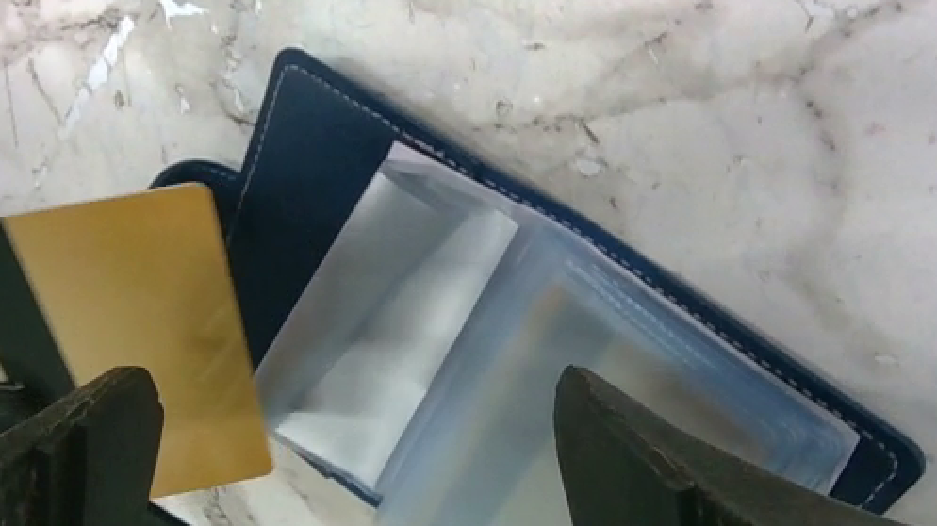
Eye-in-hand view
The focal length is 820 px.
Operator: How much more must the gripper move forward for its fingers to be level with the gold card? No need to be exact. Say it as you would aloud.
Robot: two centimetres
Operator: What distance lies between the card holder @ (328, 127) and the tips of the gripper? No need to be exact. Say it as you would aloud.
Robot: seven centimetres
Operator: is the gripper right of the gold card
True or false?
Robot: true
